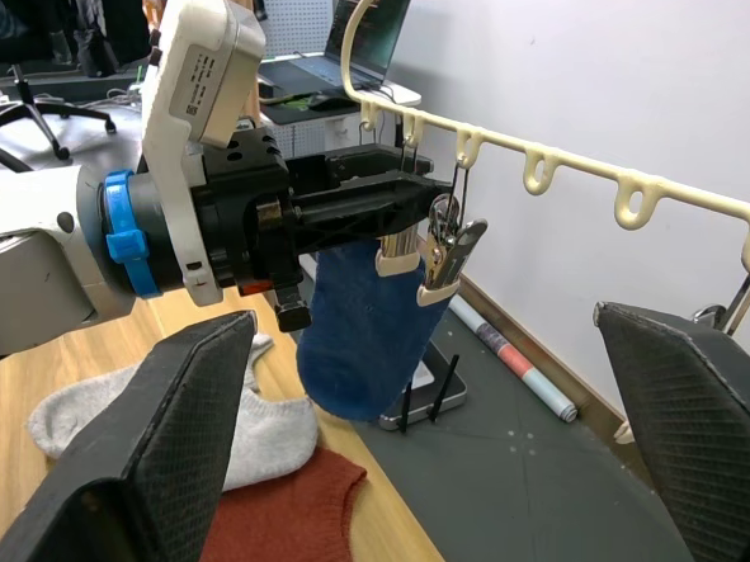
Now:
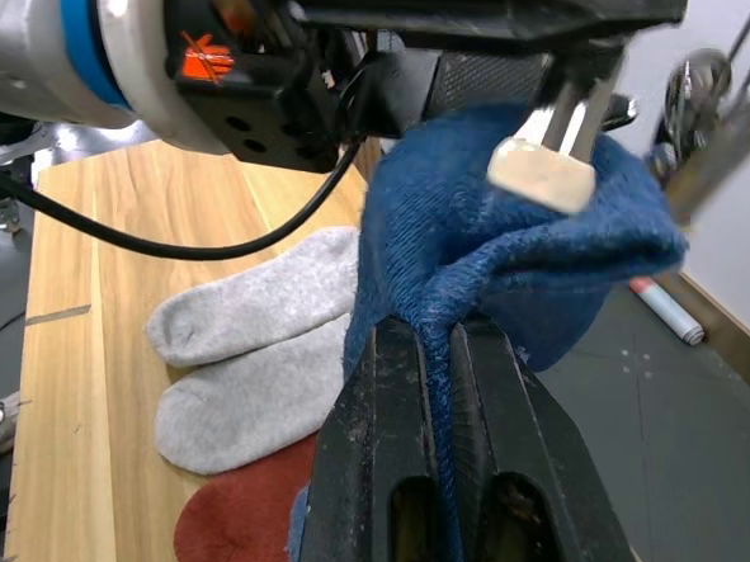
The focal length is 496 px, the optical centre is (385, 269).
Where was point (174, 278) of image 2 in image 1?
[60, 373]
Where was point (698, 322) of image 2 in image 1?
[571, 401]
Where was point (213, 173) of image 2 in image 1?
hidden
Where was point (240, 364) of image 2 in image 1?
hidden
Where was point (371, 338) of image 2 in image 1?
on the gripper
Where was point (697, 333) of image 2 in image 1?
[571, 410]
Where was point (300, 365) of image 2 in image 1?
hidden
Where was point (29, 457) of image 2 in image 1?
out of view
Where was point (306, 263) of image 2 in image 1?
hidden
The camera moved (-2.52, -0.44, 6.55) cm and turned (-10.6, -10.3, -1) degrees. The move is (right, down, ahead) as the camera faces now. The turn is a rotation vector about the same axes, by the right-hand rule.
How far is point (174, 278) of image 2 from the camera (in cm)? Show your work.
In image 1: (60, 373)
Lens distortion: small
Corrected for the turn = (60, 373) rotated by (10.6, 10.3, 1) degrees = (179, 270)
Parallax in y = 270 - 278 = -8 px, too small to triangulate
Estimated depth ~ 39.7 cm
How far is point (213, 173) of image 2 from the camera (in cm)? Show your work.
In image 1: hidden, so can't triangulate
Estimated depth ~ 50.1 cm
